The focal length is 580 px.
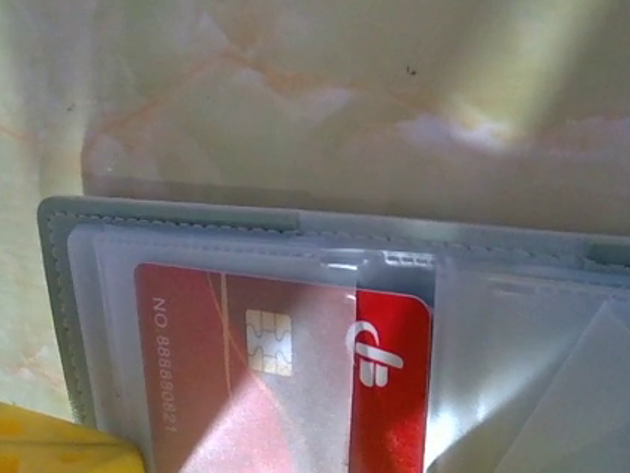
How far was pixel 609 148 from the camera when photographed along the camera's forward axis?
0.242ft

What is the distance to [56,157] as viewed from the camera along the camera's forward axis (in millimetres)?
124

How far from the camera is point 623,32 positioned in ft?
0.23

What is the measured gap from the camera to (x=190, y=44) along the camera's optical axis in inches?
4.04

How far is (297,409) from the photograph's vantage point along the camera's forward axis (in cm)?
9.6

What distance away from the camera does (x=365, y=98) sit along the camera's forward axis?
0.09m

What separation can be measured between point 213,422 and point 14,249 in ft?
0.22

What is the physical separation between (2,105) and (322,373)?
9.2cm

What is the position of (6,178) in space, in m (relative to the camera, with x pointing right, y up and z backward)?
(-0.069, 0.013, -0.133)

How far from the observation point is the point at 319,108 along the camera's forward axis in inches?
3.66

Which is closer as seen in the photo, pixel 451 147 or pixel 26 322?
pixel 451 147

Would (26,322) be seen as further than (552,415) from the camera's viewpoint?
Yes

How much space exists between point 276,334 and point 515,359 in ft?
0.12

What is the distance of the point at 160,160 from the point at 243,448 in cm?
5.5

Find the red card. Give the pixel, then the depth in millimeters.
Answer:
[391,376], 87 millimeters

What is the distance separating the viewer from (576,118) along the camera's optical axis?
0.07 metres

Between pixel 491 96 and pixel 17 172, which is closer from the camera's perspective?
pixel 491 96

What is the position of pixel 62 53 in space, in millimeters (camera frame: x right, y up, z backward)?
(-49, 35, -118)
